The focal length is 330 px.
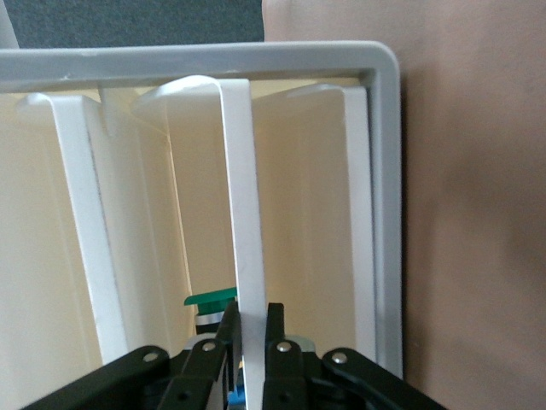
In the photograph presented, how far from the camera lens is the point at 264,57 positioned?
148 millimetres

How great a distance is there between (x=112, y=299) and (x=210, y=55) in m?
0.12

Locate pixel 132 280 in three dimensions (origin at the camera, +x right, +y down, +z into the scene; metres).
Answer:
(-0.073, 0.037, 0.168)

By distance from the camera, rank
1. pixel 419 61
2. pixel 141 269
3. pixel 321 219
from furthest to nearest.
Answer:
pixel 321 219, pixel 141 269, pixel 419 61

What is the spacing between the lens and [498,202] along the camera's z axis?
123 millimetres

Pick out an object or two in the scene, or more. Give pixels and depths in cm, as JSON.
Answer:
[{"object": "button", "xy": [211, 301], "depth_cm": 20.0}]

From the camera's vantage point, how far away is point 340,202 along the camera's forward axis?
19.5 centimetres

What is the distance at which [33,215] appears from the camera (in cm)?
20.7

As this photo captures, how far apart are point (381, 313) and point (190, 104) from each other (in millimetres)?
155

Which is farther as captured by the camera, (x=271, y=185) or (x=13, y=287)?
(x=271, y=185)

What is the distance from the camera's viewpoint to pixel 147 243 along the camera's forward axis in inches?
7.91

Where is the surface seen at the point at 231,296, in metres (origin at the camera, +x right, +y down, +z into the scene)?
(-0.026, 0.052, 0.197)

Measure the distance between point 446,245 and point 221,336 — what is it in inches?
4.28

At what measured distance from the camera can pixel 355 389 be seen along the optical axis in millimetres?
98

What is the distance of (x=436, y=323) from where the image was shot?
0.17m

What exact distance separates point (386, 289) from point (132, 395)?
5.38 inches

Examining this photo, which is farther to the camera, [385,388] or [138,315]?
[138,315]

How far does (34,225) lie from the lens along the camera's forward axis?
20.7cm
